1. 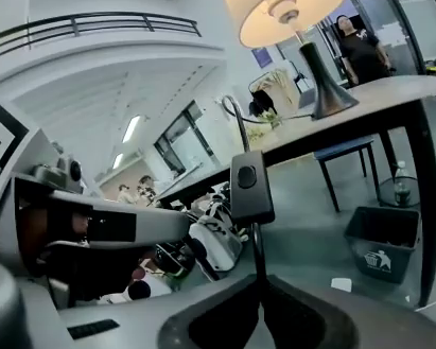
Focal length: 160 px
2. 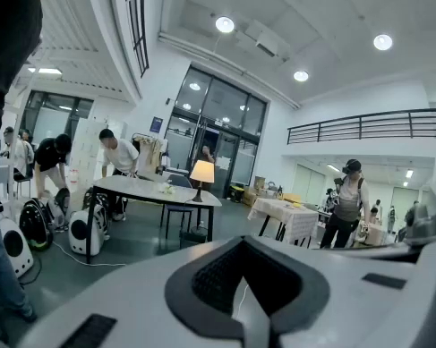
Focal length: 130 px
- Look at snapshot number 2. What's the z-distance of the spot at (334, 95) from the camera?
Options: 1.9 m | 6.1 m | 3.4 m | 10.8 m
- 3.4 m
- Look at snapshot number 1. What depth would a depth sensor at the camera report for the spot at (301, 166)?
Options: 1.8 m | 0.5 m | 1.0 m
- 1.8 m
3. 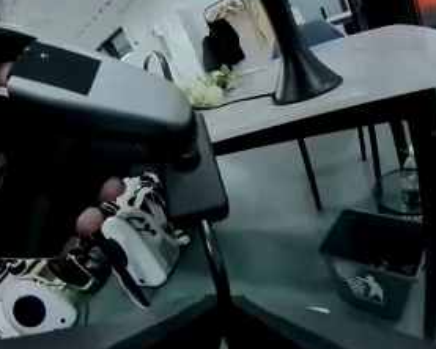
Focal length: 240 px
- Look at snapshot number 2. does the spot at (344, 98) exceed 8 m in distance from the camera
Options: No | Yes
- No
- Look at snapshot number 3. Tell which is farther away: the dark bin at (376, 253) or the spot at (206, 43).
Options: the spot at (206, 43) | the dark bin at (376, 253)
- the spot at (206, 43)
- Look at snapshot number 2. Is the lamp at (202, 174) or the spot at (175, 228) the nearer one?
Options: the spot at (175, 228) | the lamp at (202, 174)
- the lamp at (202, 174)
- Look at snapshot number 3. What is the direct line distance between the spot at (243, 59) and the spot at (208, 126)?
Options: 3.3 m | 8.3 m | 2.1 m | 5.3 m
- 3.3 m
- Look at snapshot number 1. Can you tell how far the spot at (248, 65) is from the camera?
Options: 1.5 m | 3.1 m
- 3.1 m
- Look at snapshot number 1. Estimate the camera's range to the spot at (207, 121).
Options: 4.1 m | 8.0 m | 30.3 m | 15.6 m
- 4.1 m
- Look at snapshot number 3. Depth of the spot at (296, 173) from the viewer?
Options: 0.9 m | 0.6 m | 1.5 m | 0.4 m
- 1.5 m
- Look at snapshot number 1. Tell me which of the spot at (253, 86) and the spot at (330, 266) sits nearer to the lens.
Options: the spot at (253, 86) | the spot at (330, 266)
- the spot at (330, 266)
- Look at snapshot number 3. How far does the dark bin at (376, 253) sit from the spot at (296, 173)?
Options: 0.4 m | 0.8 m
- 0.8 m
